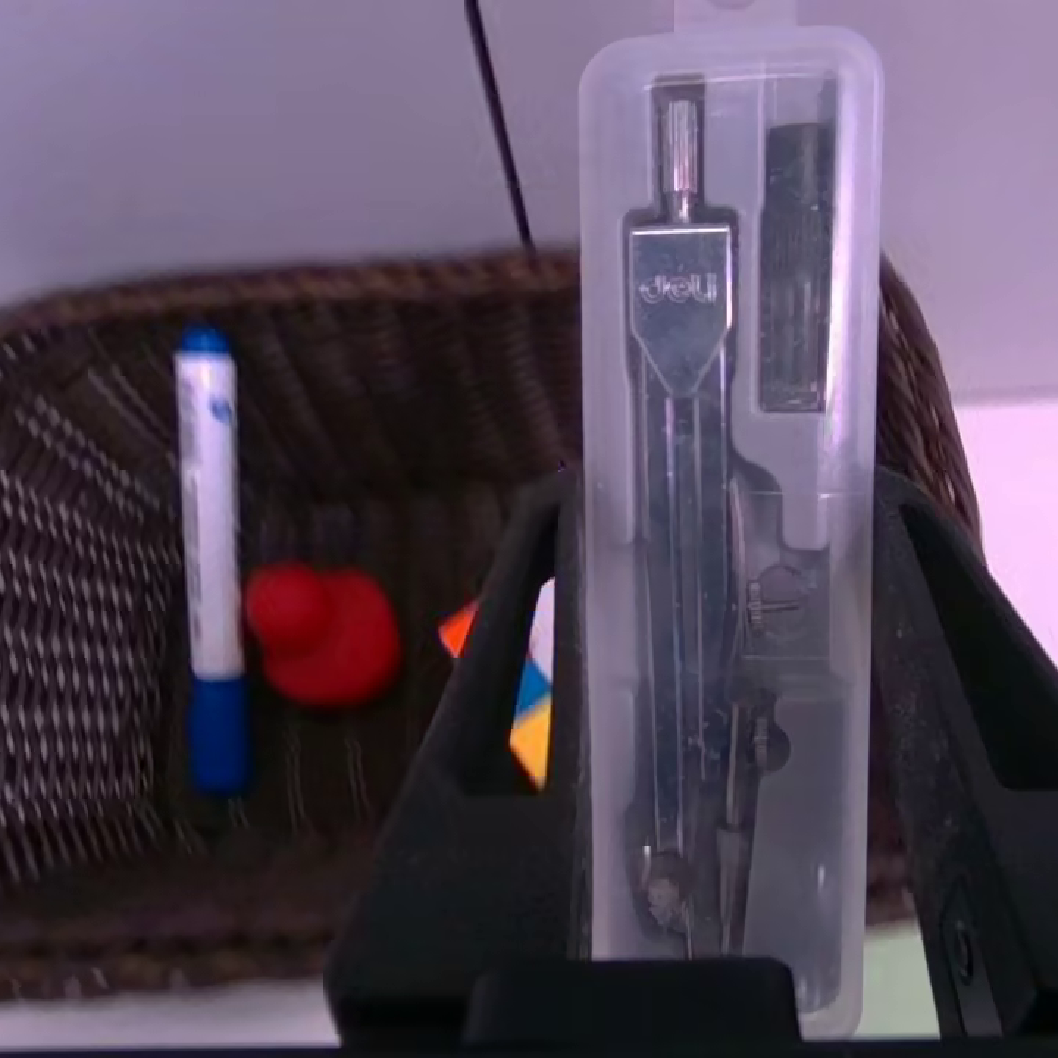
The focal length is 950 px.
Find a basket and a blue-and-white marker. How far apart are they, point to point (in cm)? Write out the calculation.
Basket: pixel (28, 864), depth ~ 26.8 cm
Blue-and-white marker: pixel (204, 365), depth ~ 28.5 cm
Difference in the image plane ~ 15.1 cm
Depth difference = 28.5 - 26.8 = 1.7 cm
Distance = sqrt(difference in the image plane**2 + depth difference**2) = sqrt(15.1**2 + 1.7**2) = 15.2 cm
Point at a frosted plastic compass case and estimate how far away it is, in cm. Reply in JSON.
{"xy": [728, 115], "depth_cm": 10.8}
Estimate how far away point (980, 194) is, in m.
0.278
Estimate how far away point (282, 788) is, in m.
0.321
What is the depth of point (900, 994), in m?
0.293
